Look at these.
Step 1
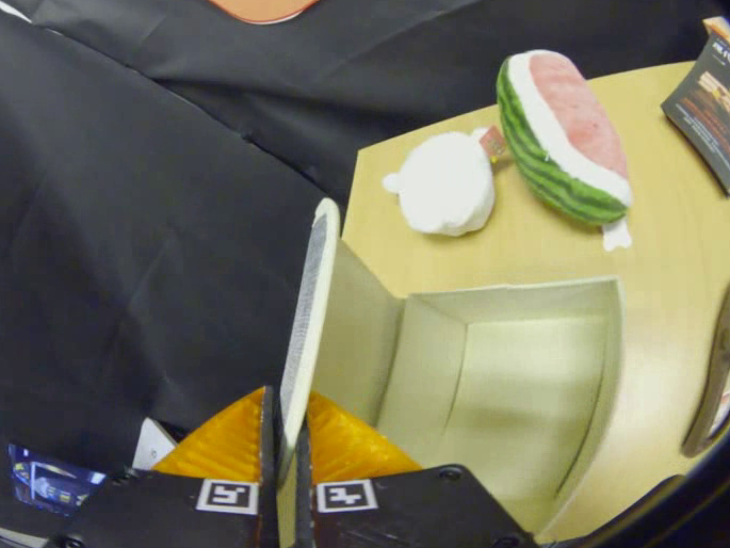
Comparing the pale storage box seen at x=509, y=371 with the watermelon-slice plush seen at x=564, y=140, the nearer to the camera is the watermelon-slice plush.
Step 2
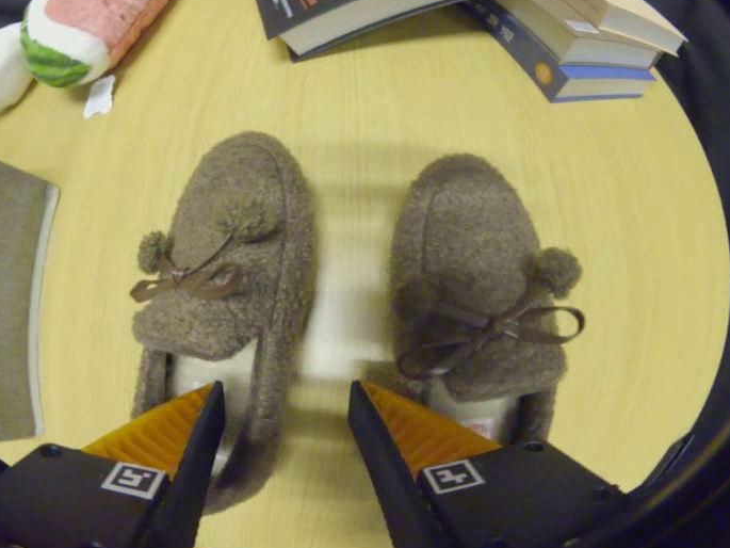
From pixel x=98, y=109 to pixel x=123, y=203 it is 14.3 centimetres.
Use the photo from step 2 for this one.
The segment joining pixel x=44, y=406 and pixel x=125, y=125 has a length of 30.6 centimetres.
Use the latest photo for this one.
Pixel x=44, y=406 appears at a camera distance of 17.4 centimetres.
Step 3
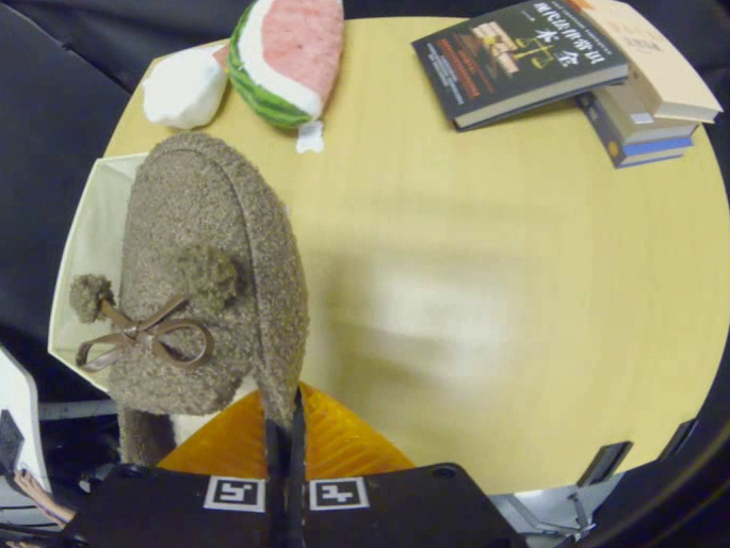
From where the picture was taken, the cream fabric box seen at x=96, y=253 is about 32.5 centimetres away.
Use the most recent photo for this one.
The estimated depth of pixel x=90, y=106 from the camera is 64.3 centimetres.
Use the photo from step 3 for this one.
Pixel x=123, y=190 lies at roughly 34.2 centimetres from the camera.
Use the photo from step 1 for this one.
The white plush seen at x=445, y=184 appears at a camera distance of 43.5 centimetres.
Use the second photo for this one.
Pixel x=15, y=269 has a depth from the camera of 16.9 centimetres.
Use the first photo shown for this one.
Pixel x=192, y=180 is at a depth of 75.6 centimetres.
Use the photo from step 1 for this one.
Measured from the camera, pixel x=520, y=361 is 37.6 centimetres away.
